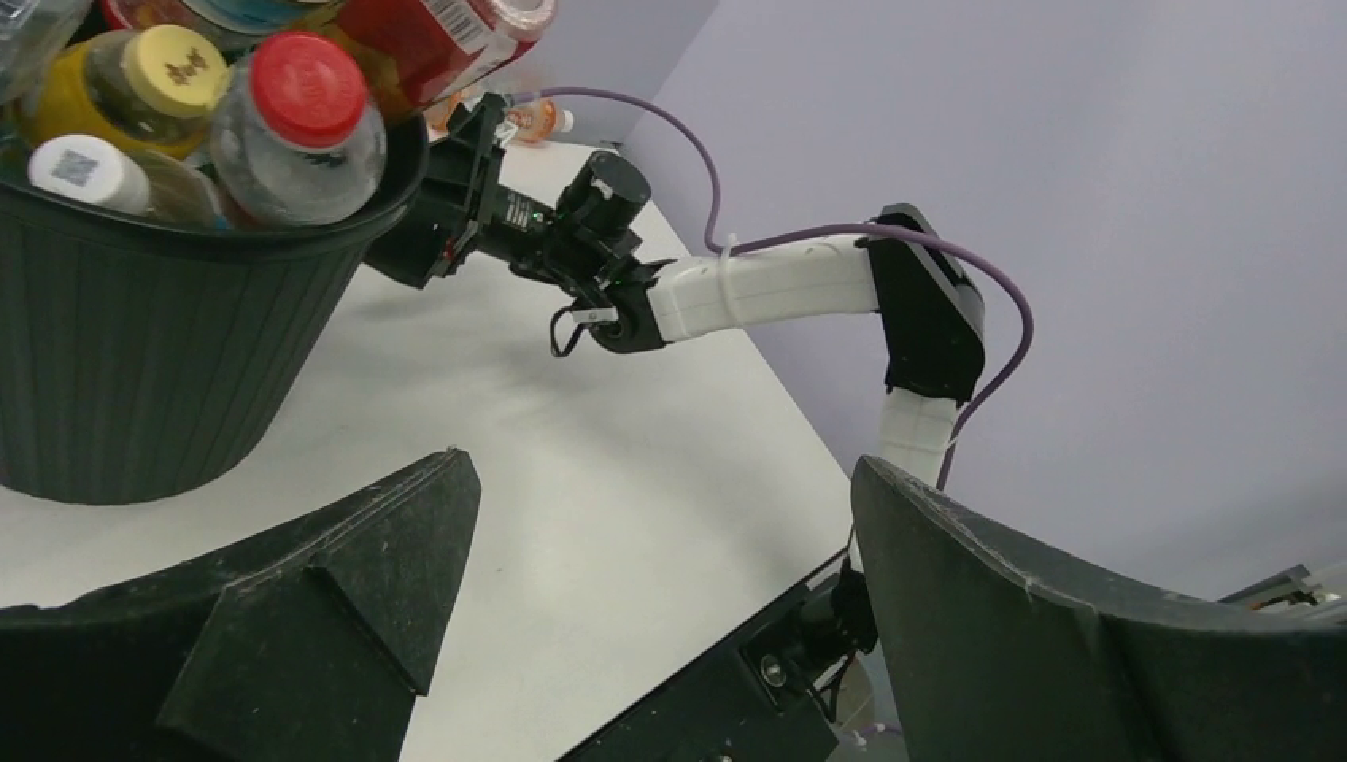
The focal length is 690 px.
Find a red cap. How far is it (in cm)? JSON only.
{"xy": [305, 80], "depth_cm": 26.0}
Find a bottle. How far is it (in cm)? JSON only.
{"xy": [296, 134], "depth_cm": 26.4}
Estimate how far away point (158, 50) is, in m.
0.27
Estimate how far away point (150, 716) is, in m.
0.06
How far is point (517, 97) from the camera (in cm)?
88.9
